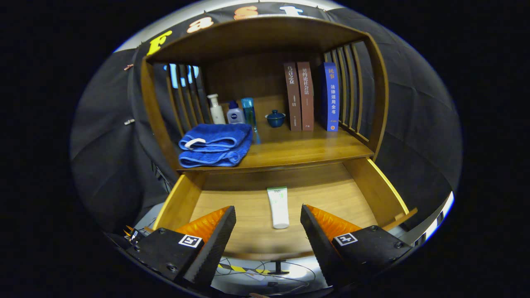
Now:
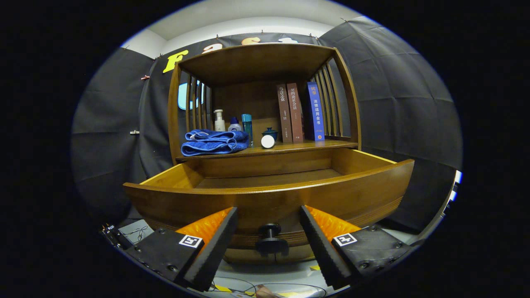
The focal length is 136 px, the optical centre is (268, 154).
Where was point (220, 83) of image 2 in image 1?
[212, 59]
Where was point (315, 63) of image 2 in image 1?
[334, 40]
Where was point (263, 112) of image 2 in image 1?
[267, 89]
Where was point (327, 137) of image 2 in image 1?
[341, 126]
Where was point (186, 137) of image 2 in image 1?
[181, 145]
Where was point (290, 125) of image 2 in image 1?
[300, 113]
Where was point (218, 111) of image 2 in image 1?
[212, 97]
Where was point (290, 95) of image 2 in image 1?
[302, 77]
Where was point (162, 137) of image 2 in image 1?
hidden
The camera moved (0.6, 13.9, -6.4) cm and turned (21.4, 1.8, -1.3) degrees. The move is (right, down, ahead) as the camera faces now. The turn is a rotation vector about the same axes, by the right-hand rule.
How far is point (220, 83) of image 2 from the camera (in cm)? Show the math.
Same point in image 1: (212, 59)
Lens distortion: too large to triangulate
Estimated depth ≈ 56.4 cm
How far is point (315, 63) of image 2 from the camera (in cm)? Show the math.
Same point in image 1: (334, 40)
Lens distortion: too large to triangulate
Estimated depth ≈ 40.3 cm
